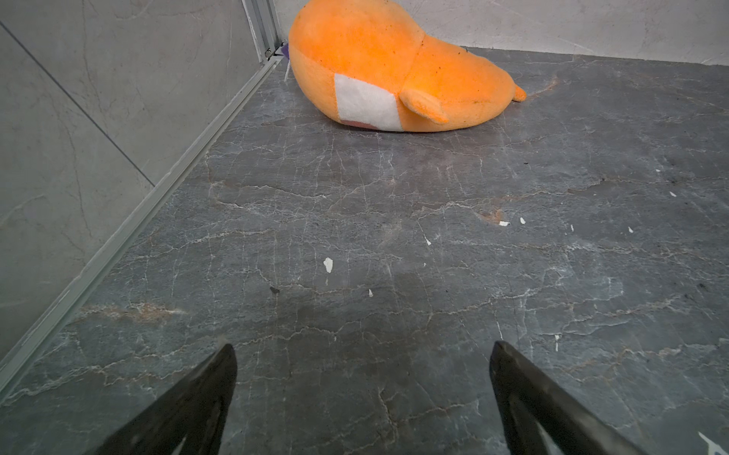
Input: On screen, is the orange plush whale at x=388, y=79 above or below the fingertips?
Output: above
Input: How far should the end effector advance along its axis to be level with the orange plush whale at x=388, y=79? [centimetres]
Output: 15.2 cm
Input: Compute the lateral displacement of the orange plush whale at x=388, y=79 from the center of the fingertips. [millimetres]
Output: 19 mm to the right
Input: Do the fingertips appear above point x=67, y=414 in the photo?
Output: yes
